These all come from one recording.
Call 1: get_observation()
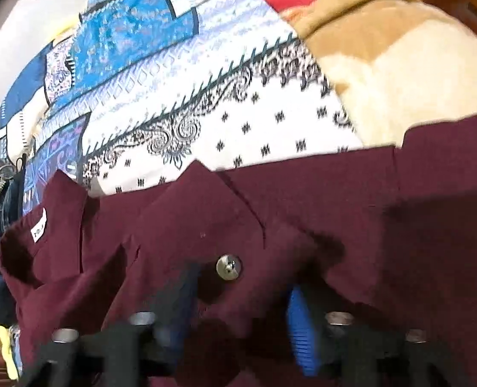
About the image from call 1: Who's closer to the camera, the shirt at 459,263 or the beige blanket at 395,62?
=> The shirt.
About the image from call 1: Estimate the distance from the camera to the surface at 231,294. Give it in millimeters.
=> 105 millimetres.
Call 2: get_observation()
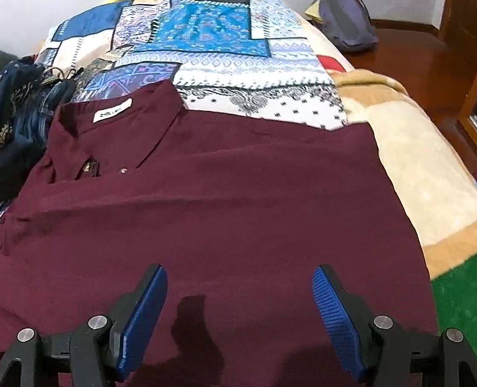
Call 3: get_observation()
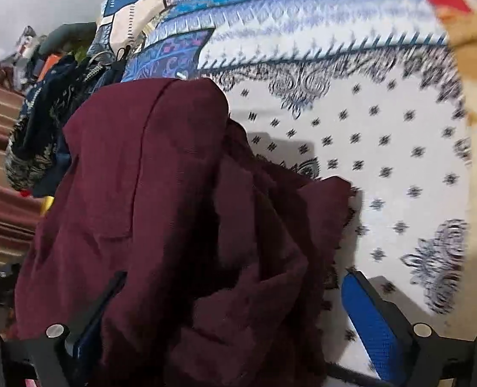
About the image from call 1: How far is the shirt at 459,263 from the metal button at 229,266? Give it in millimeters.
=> 101 millimetres.
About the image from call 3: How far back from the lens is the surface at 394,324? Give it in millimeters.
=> 66 millimetres.
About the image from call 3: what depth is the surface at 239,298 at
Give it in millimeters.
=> 90 millimetres.
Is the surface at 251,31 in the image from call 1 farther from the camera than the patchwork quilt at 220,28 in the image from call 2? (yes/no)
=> No.
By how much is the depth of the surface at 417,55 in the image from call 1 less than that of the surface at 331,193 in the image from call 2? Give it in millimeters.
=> 89 millimetres.
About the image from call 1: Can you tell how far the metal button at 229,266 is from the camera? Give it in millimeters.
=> 116 millimetres.
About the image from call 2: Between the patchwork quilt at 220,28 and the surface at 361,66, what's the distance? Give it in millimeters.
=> 958 millimetres.
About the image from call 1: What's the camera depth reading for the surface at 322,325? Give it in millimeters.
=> 71 millimetres.
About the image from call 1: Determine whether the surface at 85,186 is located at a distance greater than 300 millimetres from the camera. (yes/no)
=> No.
